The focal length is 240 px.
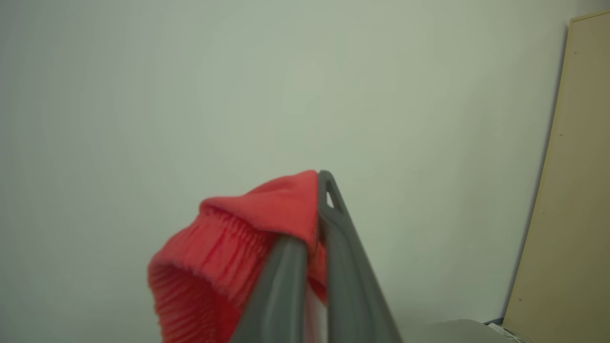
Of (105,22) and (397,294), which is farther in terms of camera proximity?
(397,294)

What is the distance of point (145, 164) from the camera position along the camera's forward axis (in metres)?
0.59

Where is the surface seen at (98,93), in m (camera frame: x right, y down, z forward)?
(-0.490, -0.227, 0.537)

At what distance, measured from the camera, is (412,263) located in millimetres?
880

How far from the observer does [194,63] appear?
1.915ft

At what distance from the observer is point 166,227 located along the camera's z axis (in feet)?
2.05

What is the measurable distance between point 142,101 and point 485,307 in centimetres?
150.2

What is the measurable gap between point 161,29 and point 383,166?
71.0 centimetres

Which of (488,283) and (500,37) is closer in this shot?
(500,37)

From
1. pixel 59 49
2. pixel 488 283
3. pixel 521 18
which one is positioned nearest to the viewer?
pixel 59 49

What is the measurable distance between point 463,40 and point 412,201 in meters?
0.56

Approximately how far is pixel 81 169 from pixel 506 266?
1379 mm

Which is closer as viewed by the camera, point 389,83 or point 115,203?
point 115,203

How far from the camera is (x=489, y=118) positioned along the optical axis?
2.776ft

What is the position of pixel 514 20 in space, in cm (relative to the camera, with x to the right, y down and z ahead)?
(61.0, -49.9, 66.1)

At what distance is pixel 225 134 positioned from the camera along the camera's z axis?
0.63 metres

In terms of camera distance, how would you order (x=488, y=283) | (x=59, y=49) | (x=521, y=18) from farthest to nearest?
(x=488, y=283) > (x=521, y=18) > (x=59, y=49)

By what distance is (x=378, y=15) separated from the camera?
0.68 m

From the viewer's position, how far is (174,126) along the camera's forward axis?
592mm

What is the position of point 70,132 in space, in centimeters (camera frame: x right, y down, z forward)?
(-55.4, -13.6, 53.2)

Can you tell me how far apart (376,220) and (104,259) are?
0.79 metres

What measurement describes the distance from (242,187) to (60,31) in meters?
0.54

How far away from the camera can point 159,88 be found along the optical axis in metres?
0.57
